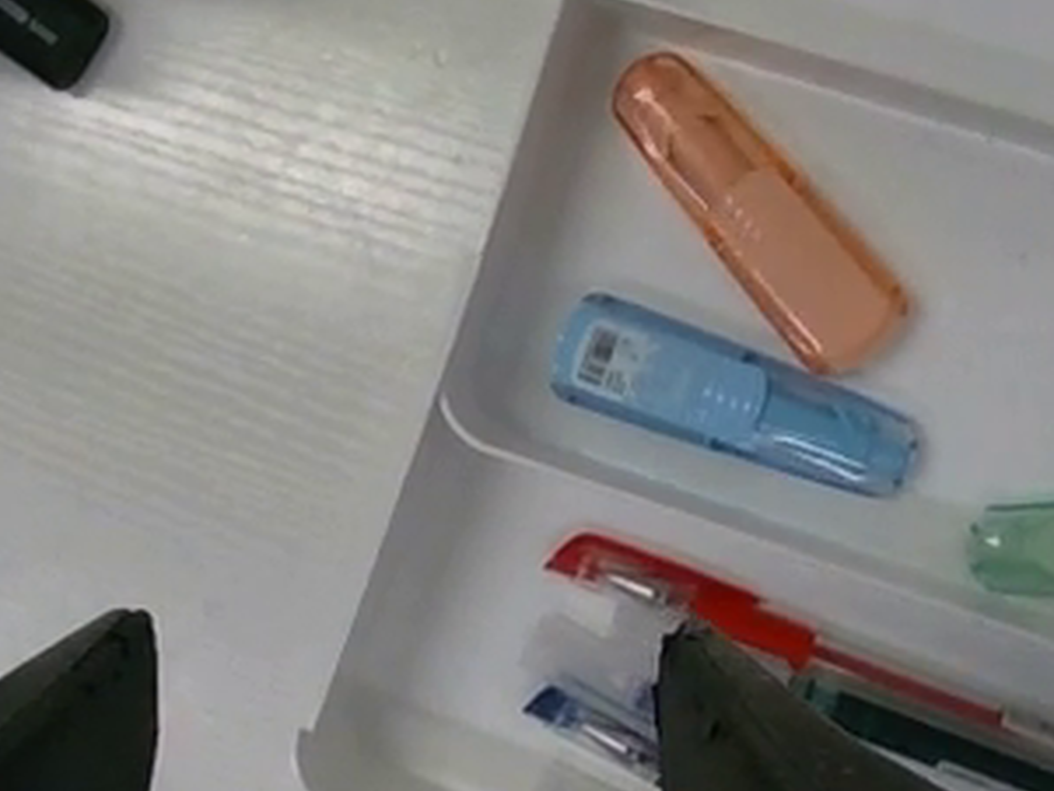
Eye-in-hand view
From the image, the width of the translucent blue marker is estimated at 0.023 m.
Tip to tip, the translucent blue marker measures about 0.084 m.
